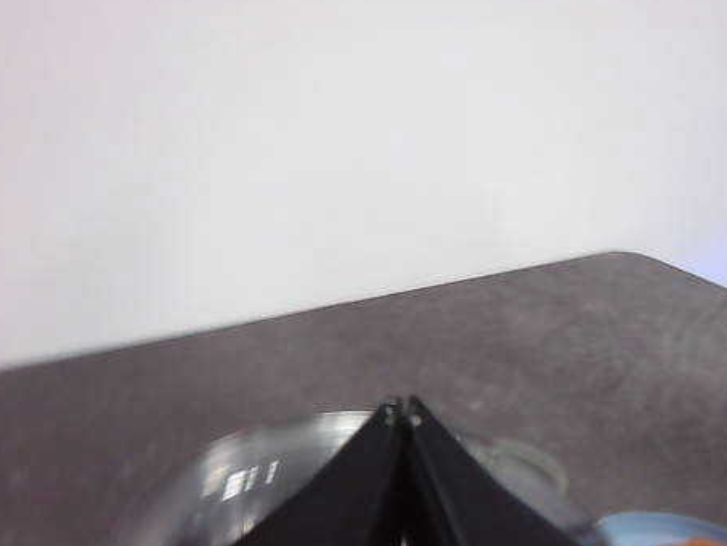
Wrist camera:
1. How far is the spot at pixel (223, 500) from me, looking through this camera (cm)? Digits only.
40.1
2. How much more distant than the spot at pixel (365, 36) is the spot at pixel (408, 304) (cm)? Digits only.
13.1
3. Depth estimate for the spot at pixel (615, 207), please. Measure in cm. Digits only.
118.3
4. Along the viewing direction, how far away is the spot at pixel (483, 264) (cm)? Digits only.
108.0
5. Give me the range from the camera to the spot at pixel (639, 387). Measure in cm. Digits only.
79.8
